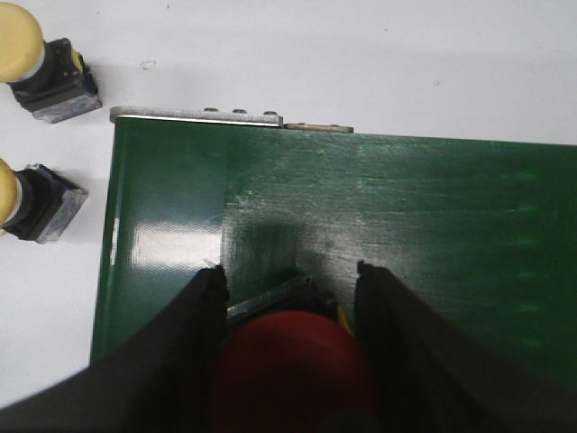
(1) quick q: the surface at [34, 37] farther from cam than the surface at [23, 365]?
Solution: no
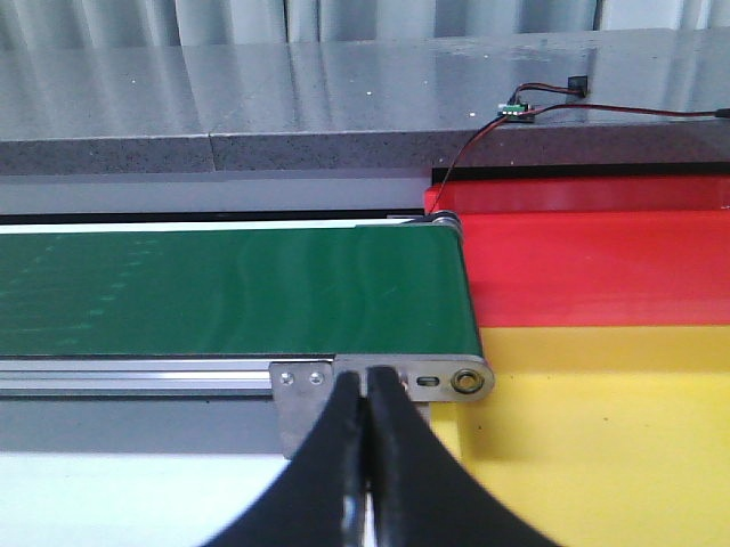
(2) quick q: the surface at [337, 163] farther from cam than the surface at [291, 476]?
Solution: yes
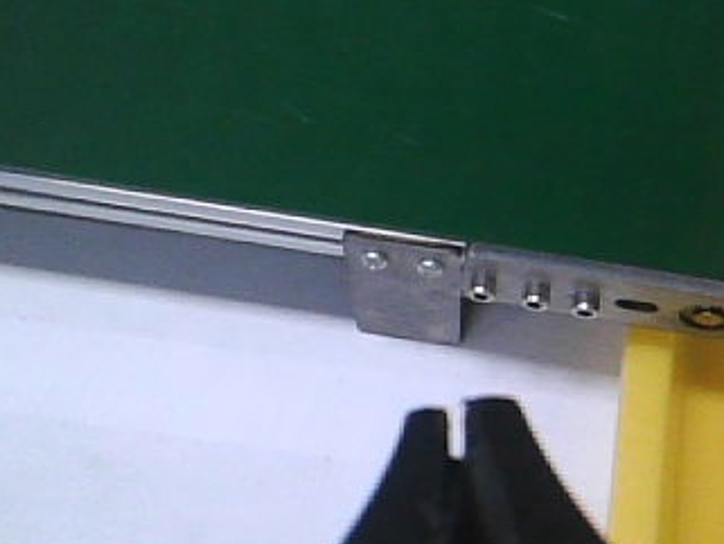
(3) quick q: the surface at [145, 136] farther from cam than the surface at [298, 296]?
Solution: no
